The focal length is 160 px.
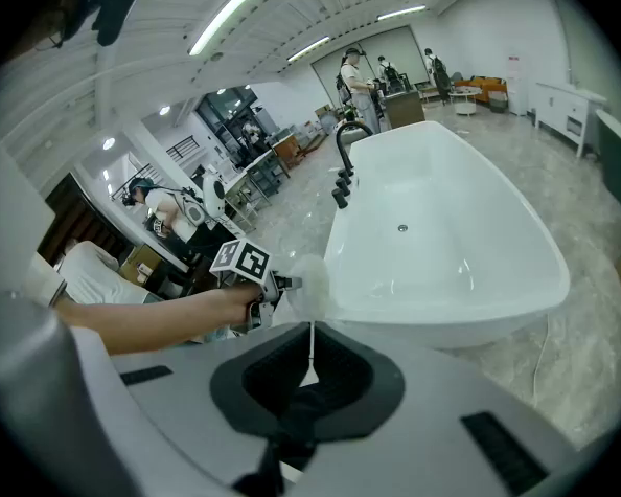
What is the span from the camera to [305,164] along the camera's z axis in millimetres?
3515

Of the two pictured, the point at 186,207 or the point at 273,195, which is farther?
the point at 273,195

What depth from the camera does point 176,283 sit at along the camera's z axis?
1.962 metres

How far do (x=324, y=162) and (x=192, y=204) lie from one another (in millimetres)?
2600

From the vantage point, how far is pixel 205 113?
5.122 meters

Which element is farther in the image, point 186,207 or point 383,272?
point 186,207

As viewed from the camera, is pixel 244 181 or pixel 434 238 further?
pixel 244 181

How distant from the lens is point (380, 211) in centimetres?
114.3

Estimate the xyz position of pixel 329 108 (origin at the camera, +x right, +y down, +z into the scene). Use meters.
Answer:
(0.642, -4.688, 4.228)

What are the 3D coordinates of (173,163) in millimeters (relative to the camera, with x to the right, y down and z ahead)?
(-1926, -1180, 1636)

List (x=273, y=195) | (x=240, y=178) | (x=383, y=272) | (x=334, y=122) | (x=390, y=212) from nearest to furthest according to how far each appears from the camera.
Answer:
(x=383, y=272) → (x=390, y=212) → (x=240, y=178) → (x=273, y=195) → (x=334, y=122)

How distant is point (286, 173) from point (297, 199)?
1.404 metres

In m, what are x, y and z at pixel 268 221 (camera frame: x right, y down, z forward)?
(-0.683, -0.438, 2.481)

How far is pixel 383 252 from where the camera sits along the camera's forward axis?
0.935m

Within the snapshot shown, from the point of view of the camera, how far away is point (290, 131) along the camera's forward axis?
4622 millimetres

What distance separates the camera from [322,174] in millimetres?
2615

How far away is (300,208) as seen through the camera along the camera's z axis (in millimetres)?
2182

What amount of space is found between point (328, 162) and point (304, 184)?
27.65 inches

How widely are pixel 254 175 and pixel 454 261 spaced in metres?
3.393

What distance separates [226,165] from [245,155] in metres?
4.661

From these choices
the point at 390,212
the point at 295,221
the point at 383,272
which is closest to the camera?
the point at 383,272

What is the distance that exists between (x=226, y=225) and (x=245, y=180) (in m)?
1.053

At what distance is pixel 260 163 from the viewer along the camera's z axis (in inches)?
112.88
